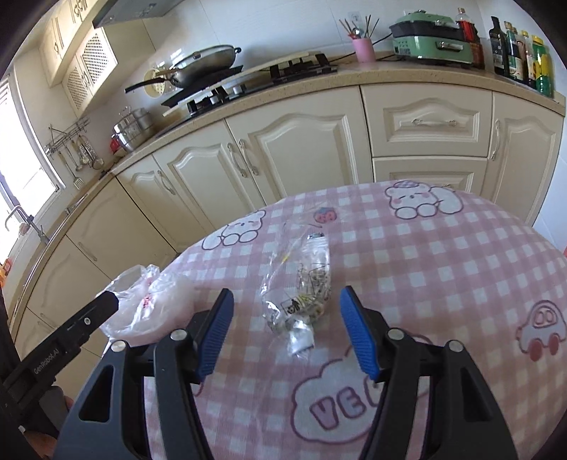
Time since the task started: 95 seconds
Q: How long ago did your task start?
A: 95 seconds ago
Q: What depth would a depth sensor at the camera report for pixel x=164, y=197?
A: approx. 0.949m
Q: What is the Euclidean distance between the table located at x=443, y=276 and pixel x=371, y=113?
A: approx. 0.511m
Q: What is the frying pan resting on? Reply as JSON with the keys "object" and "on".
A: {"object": "frying pan", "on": "stove"}
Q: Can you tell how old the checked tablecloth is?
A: No, I can't tell its age from the photo.
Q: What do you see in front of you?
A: I see a kitchen with cream cabinets and, between my gripper fingers, a table with a checked cloth and crumpled see-through plastic items on it.
